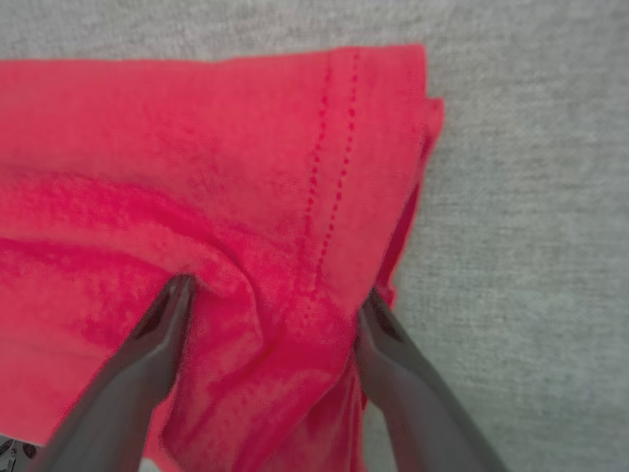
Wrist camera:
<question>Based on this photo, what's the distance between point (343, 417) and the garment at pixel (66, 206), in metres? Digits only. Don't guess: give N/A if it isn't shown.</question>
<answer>0.091</answer>
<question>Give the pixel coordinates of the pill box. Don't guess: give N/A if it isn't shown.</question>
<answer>N/A</answer>
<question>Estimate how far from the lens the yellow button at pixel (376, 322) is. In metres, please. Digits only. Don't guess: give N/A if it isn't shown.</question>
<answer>N/A</answer>
